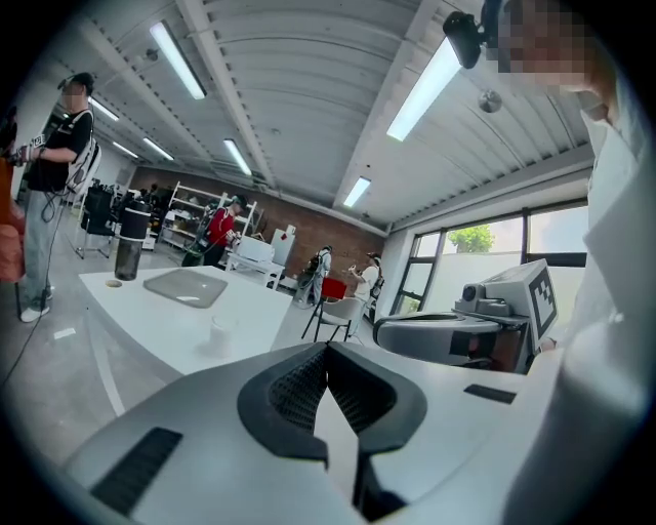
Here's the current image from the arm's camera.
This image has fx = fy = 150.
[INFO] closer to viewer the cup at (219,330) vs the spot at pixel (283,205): The cup at (219,330).
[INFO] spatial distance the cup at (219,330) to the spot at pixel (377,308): 4.02m.
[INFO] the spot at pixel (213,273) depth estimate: 0.81m.
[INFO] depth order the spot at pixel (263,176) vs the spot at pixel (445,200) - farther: The spot at pixel (263,176).
